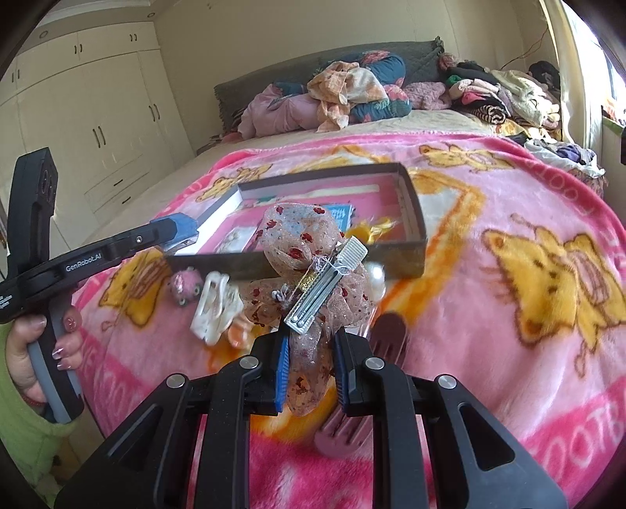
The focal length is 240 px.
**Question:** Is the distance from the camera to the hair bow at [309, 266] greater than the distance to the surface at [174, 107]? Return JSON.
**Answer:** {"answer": false}

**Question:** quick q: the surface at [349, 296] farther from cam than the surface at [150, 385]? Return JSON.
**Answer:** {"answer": false}

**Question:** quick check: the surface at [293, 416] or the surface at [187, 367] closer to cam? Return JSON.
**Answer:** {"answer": "surface at [293, 416]"}

